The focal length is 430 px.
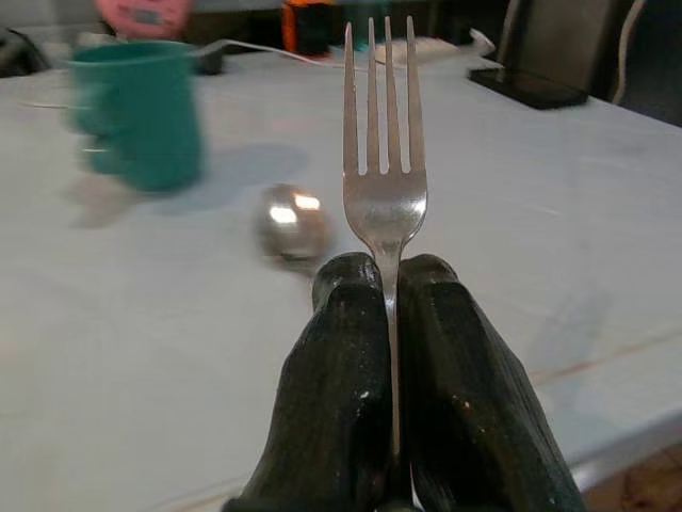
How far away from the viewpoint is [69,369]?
18.8cm

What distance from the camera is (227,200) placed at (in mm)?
304

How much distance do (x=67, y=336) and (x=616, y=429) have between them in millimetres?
240

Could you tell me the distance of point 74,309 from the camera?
218 mm

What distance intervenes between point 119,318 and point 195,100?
6.27 inches

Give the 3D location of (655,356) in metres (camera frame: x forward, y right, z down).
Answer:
(0.193, 0.142, 0.048)

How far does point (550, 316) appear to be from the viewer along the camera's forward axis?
21.3cm

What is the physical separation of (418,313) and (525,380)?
1.9cm

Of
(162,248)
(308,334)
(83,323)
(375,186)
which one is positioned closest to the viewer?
(308,334)

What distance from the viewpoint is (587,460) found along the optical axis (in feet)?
0.516

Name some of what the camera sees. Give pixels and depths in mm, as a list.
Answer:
- fork (386, 203): 111 mm

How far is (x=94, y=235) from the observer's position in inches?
10.82

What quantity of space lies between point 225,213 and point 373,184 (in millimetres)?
194

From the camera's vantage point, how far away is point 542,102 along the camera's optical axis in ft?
1.561

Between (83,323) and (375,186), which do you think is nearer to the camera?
(375,186)

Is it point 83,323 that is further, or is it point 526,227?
point 526,227

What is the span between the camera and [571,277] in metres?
0.237

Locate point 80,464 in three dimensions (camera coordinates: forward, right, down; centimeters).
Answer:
(15.4, -9.3, 7.7)
